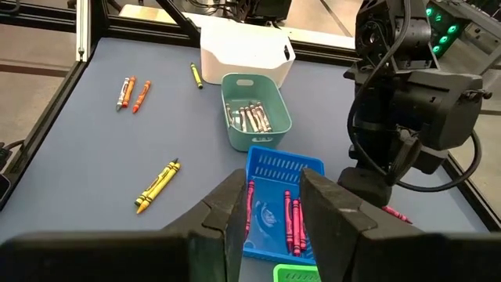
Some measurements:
Query: In the camera's view, would moving the gripper a little to the right bring it sideways nearer to the yellow crayon seen at [173, 171]?
Result: No
Query: Would a gripper nudging the yellow crayon seen at [173, 171] straight to the image's closest side edge push it left or right?
Result: Left
